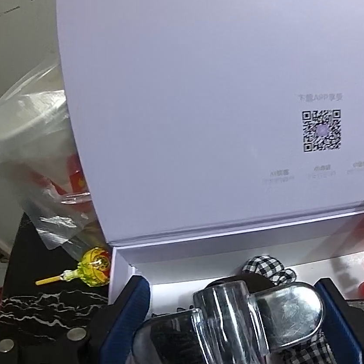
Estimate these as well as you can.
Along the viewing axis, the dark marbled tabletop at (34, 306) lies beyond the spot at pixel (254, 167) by 7.4 centimeters.
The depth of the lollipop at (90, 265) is 17.5 centimeters.
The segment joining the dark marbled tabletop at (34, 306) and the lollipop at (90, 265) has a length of 8.2 centimeters.
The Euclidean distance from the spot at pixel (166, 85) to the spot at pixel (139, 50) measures 2.0 centimeters.
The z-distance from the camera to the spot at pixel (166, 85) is 10.7 centimeters.
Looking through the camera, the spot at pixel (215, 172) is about 11.8 centimeters away.
